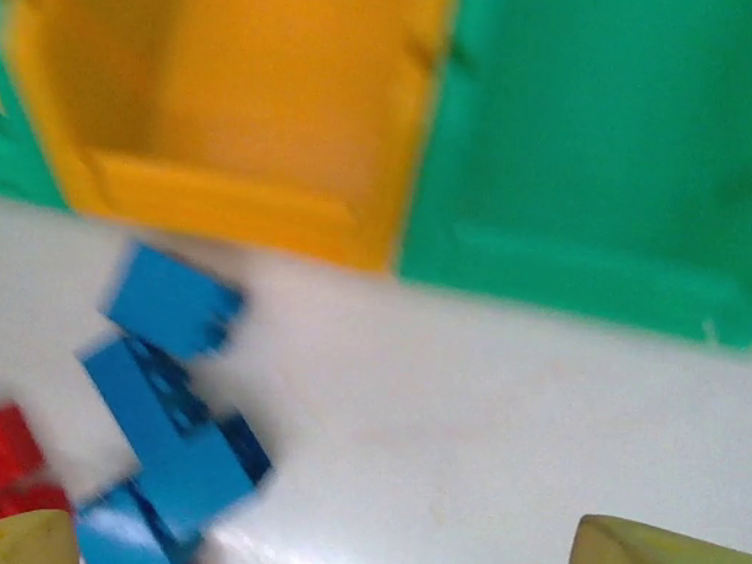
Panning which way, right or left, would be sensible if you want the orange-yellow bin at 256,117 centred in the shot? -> left
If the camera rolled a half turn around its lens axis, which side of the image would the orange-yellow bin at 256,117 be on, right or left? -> right
